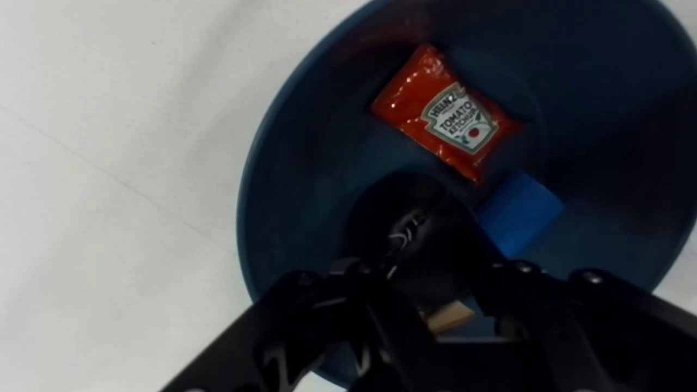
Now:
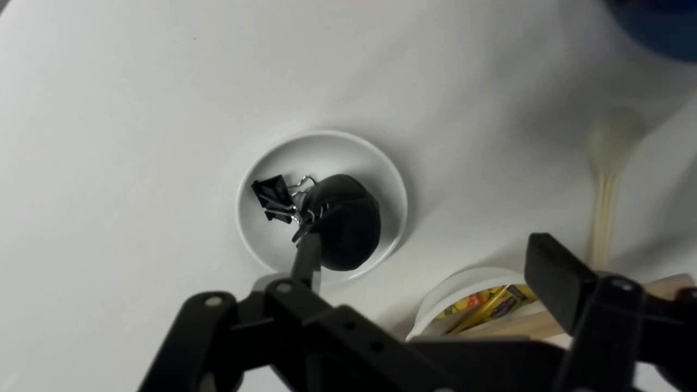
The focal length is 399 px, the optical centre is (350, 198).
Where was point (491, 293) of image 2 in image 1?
out of view
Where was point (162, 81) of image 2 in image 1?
out of view
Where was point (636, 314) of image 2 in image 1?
on the gripper
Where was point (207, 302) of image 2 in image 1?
on the gripper
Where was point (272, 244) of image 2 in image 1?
out of view
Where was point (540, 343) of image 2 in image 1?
on the gripper
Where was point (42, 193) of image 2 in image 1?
out of view
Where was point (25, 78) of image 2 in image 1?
out of view
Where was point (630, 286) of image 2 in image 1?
on the gripper
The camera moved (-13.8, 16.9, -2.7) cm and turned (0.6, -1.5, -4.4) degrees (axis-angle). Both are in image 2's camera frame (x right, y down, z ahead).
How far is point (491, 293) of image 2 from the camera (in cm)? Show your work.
Same point in image 1: out of view, so can't triangulate
Estimated depth ≈ 33.1 cm
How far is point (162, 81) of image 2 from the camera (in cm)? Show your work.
Same point in image 1: out of view, so can't triangulate
Estimated depth ≈ 25.2 cm
